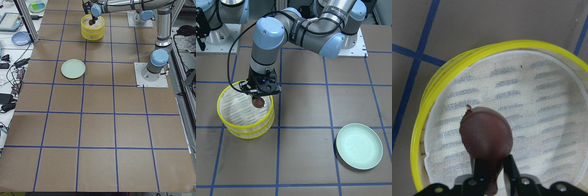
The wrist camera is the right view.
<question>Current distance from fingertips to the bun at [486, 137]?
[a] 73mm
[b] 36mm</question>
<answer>b</answer>
